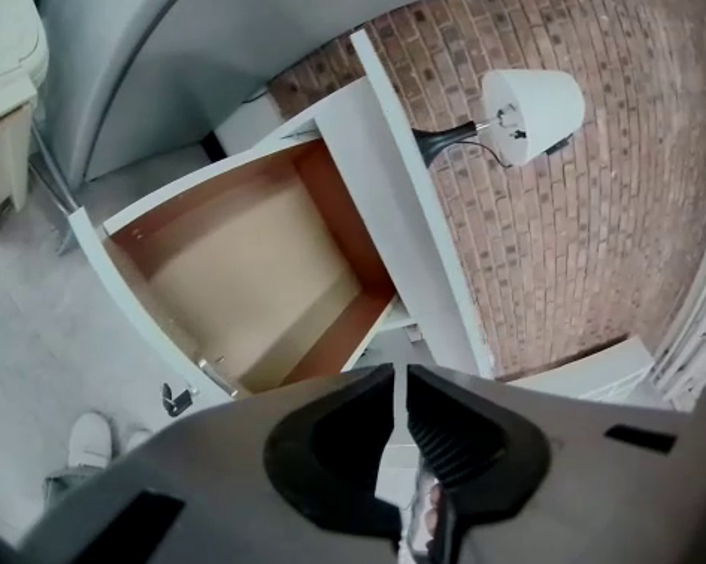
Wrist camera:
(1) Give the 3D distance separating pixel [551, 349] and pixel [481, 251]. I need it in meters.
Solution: 1.076 m
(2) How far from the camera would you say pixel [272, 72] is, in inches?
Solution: 20.5 in
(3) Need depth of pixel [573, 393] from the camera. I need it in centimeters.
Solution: 102.5 cm
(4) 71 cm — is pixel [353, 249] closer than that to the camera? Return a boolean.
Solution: true
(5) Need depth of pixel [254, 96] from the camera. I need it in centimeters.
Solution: 63.2 cm
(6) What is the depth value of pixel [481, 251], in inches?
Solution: 33.6 in
